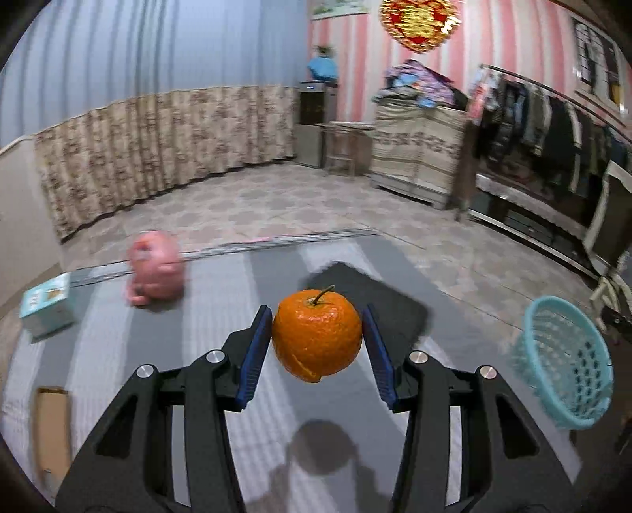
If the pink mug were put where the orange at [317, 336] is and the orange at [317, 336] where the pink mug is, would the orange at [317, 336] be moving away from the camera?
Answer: yes
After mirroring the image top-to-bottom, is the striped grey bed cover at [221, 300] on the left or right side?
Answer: left
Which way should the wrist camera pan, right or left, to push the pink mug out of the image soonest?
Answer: right
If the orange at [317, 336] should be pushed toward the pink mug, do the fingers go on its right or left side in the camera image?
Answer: right
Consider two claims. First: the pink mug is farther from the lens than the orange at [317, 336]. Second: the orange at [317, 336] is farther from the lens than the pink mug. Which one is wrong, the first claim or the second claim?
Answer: the second claim
